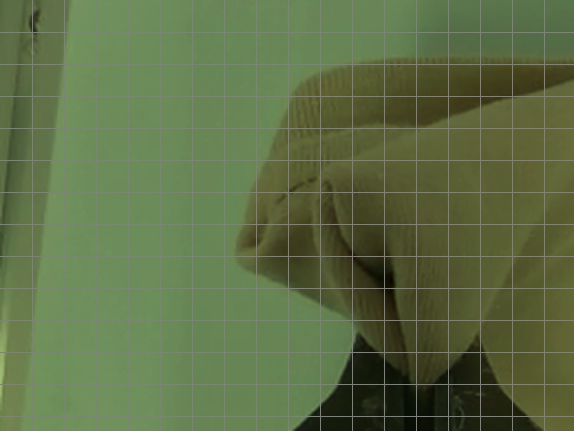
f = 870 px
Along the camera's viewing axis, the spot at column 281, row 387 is 271 mm out.
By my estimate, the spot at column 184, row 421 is 286 mm from the camera.
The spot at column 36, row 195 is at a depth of 333 mm.
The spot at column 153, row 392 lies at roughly 292 mm from the camera.
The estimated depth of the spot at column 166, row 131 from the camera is 294 mm.
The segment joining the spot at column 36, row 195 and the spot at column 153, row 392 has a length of 91 mm.
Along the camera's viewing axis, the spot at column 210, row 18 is 289 mm out.
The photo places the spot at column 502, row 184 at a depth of 146 mm.
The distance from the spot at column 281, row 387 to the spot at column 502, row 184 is 144 mm.
